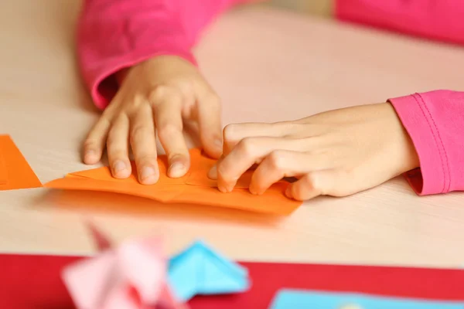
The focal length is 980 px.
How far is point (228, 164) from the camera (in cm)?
59.6
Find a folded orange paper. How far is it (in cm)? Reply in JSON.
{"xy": [184, 188], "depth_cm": 60.5}
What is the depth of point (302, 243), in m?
0.567
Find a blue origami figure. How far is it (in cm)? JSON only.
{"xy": [205, 273], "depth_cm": 49.7}
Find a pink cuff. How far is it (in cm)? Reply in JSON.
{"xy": [115, 65], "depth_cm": 75.4}
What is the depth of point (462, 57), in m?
0.825
